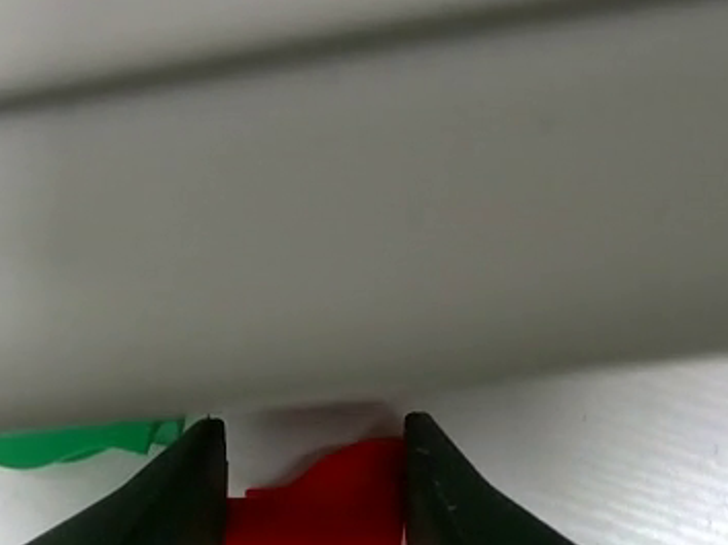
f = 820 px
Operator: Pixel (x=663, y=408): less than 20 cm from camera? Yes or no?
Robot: Yes
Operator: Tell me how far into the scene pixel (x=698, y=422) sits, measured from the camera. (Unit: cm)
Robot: Approximately 14.1 cm
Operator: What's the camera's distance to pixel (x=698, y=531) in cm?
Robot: Approximately 13.9 cm
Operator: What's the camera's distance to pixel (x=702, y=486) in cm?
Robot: Approximately 13.9 cm
